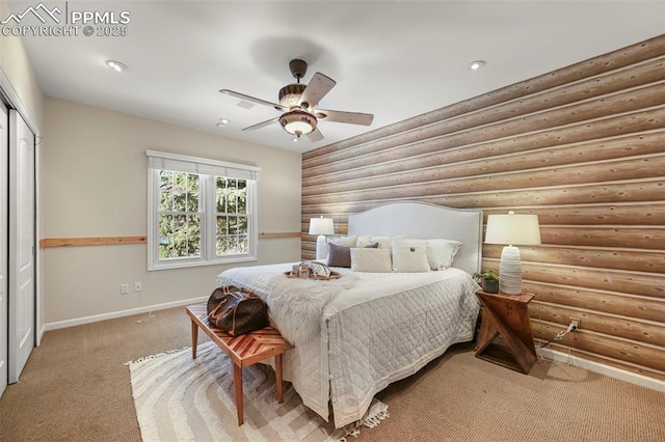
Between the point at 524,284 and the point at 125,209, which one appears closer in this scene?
the point at 524,284

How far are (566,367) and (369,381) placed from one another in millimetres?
1872

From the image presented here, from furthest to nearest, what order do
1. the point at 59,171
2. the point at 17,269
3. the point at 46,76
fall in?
the point at 59,171
the point at 46,76
the point at 17,269

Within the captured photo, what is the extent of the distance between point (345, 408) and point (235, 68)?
2.79 m

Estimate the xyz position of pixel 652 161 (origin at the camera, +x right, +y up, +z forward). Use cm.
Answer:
(237, 44, 210)

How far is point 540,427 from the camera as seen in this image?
67.3 inches

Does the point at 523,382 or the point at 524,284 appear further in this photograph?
the point at 524,284

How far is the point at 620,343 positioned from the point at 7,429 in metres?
4.21

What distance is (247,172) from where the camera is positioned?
4.71 metres

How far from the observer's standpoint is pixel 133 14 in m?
1.91

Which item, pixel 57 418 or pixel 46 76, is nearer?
pixel 57 418

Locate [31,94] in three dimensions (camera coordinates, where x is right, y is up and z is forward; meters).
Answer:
(-2.69, 1.13, 2.53)

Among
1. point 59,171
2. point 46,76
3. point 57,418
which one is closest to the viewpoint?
point 57,418

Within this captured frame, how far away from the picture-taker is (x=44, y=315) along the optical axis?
3.08 m

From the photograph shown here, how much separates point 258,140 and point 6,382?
3846 mm

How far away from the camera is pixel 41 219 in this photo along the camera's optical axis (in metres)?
3.00

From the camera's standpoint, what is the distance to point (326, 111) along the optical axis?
2387mm

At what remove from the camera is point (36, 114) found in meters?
2.75

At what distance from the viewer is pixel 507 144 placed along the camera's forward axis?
284cm

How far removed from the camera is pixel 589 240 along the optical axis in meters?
2.35

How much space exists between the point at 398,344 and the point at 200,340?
2.05 meters

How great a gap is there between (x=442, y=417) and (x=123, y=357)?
8.79 feet

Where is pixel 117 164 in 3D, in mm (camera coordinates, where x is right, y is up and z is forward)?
(-2723, 719, 3586)
